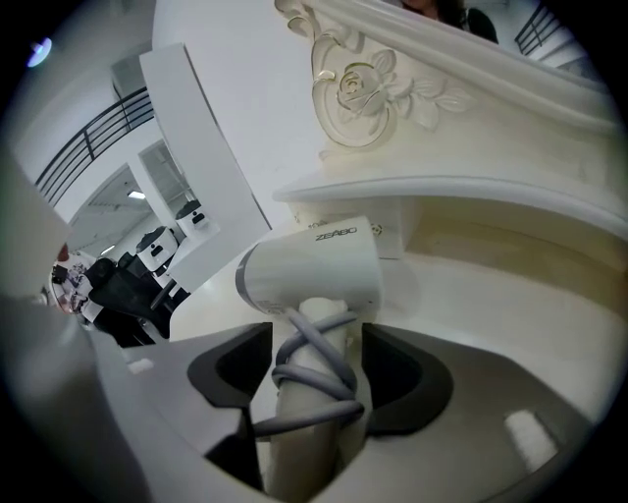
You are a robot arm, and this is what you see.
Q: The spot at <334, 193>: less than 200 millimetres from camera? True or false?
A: True.
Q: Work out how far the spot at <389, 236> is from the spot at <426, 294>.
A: 62 millimetres.
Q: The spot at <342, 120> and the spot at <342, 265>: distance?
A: 217 millimetres.
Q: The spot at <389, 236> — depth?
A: 129 millimetres.
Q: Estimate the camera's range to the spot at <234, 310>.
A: 180 millimetres.
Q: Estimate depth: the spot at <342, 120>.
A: 174 millimetres.
